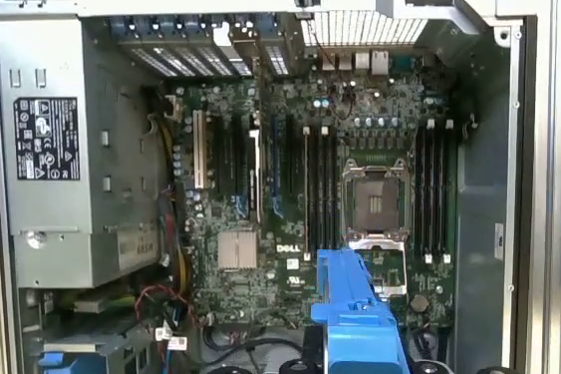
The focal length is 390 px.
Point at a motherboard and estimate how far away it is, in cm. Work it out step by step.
Location: (293, 168)
Opposite edges: (183, 211), (454, 189)
Apparent span = sqrt((454 - 183)^2 + (211 - 189)^2) = 272 px
Actual span ≈ 31.3 cm
Distance from the camera = focal length * actual span / apparent span = 390 * 31.3 / 272 = 44.9 cm
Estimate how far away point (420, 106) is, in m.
0.437
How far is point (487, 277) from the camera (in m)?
0.352
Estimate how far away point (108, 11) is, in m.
0.288
